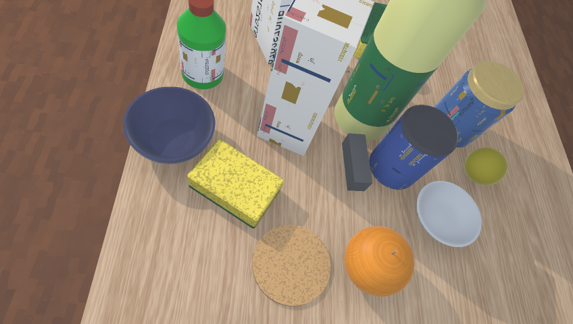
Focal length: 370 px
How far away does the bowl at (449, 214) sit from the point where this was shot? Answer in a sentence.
In camera coordinates, the bowl at (449, 214) has a depth of 51.7 centimeters.
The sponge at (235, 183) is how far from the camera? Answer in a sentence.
The sponge at (235, 183) lies at roughly 44.5 centimeters from the camera.
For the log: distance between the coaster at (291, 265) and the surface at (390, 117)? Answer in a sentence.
Between the coaster at (291, 265) and the surface at (390, 117), the distance is 23.8 centimeters.
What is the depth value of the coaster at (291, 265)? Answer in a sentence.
The distance between the lens and the coaster at (291, 265) is 44.3 centimeters.
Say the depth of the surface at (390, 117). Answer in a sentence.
Looking through the camera, the surface at (390, 117) is about 50.2 centimeters away.
